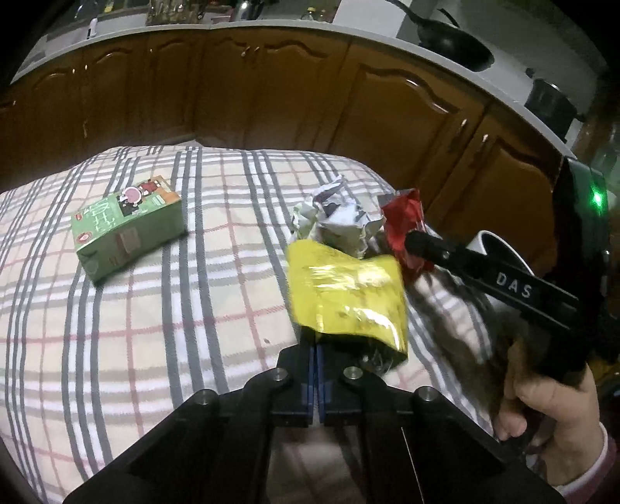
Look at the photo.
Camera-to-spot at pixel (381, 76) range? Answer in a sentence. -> The distance from the camera to the spot at pixel (381, 76) is 505mm.
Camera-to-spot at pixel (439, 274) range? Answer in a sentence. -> The distance from the camera to the spot at pixel (439, 274) is 189mm.
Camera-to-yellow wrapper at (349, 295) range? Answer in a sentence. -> The distance from the camera to the yellow wrapper at (349, 295) is 92mm.
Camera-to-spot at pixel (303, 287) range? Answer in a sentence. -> The distance from the camera to the spot at pixel (303, 287) is 96mm.
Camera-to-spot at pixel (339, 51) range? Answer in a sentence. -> The distance from the camera to the spot at pixel (339, 51) is 520mm.
